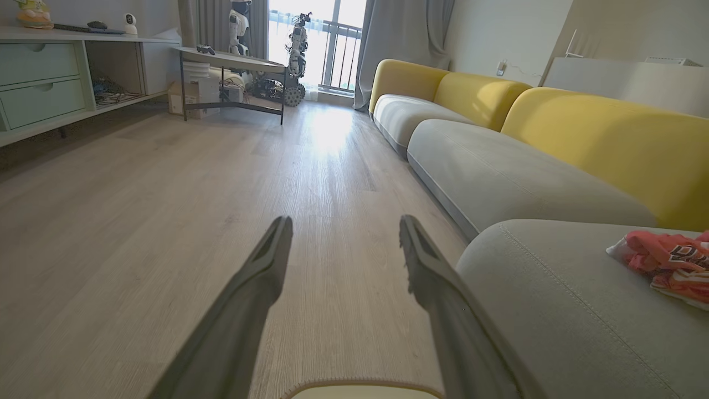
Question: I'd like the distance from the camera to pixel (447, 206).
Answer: 126.4 centimetres, roughly.

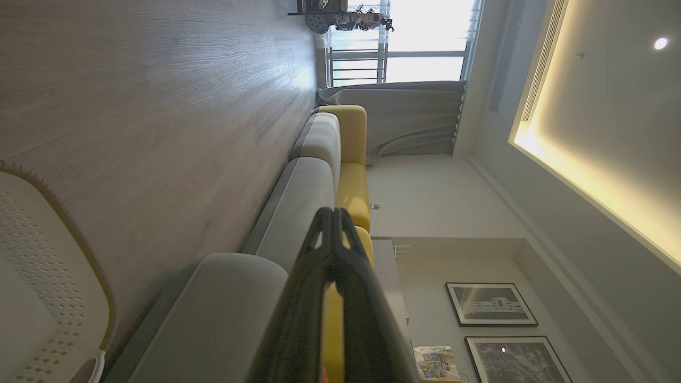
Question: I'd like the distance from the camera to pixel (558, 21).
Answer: 273.1 centimetres, roughly.

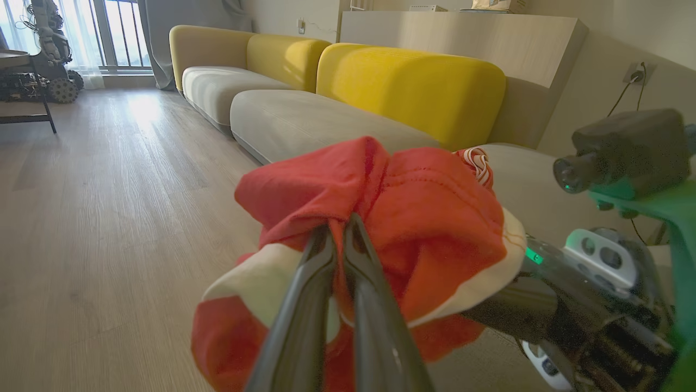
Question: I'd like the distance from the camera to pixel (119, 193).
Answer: 111.2 centimetres, roughly.

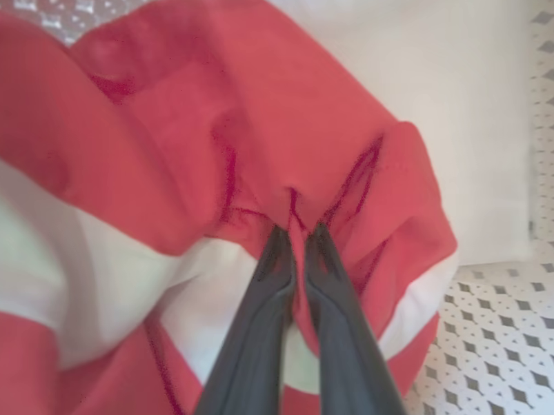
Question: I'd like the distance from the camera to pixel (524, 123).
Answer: 15.5 centimetres, roughly.

